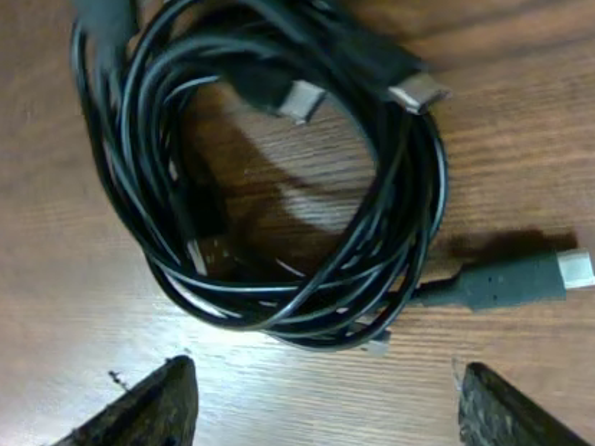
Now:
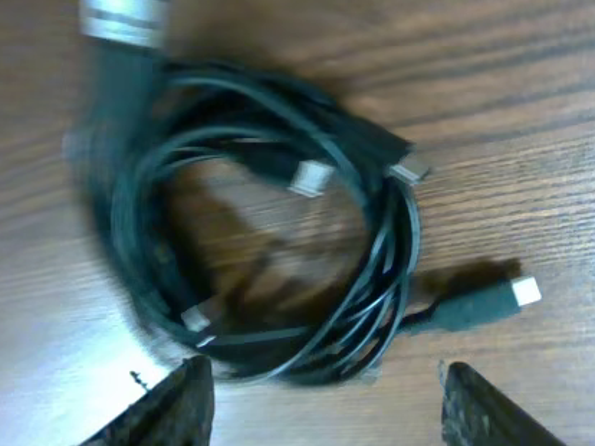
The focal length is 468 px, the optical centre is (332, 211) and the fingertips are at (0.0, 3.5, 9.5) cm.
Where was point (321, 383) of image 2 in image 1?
[323, 343]
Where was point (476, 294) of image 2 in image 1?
[511, 265]
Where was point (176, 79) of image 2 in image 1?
out of view
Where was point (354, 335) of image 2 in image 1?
[362, 295]
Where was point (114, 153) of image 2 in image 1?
[105, 66]
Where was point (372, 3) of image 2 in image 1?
out of view
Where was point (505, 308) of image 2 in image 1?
[547, 287]
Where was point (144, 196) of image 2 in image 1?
[148, 120]
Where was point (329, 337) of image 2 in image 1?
[333, 293]
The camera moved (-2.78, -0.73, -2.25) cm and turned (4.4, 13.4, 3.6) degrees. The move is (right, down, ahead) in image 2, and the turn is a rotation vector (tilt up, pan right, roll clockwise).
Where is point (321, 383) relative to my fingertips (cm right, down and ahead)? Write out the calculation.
Same point in image 1: (323, 343)
Lens distortion: small
With the camera's turn undone = (323, 343) rotated by (-4.4, -13.4, -3.6) degrees = (219, 392)
Parallax in x = 219 - 321 = -102 px
Pixels from centre = 219 - 332 = -113 px
Depth = (focal length · move right - pixels from centre · move ahead) / parallax = (468 · (-2.78) - (-113) · (-2.25)) / (-102) = (-1301.04 - 254.25) / (-102) = -1555.29 / (-102) = 15.2 cm
Right of the camera = (x - centre x) · depth / focal length = (321 - 332) · 15.2 / 468 = -0.4 cm
Down from the camera = (y - centre y) · depth / focal length = (383 - 211) · 15.2 / 468 = 5.6 cm
From the fingertips = (right, down, depth) - fingertips = (-0.4, 5.6, 15.2) - (0.0, 3.5, 9.5) = (-0.4, 2.1, 5.7) cm
Between the fingers? no
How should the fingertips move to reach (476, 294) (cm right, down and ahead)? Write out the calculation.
Same point in image 1: (511, 265)
Lens distortion: small
With the camera's turn undone = (511, 265) rotated by (-4.4, -13.4, -3.6) degrees = (399, 290)
Parallax in x = 399 - 476 = -77 px
Pixels from centre = 399 - 332 = 67 px
Depth = (focal length · move right - pixels from centre · move ahead) / parallax = (468 · (-2.78) - 67 · (-2.25)) / (-77) = (-1301.04 - (-150.75)) / (-77) = -1150.29 / (-77) = 14.9 cm
Right of the camera = (x - centre x) · depth / focal length = (476 - 332) · 14.9 / 468 = 4.6 cm
Down from the camera = (y - centre y) · depth / focal length = (294 - 211) · 14.9 / 468 = 2.6 cm
From the fingertips = (right, down, depth) - fingertips = (4.6, 2.6, 14.9) - (0.0, 3.5, 9.5) = (4.6, -0.9, 5.4) cm
Between the fingers? no
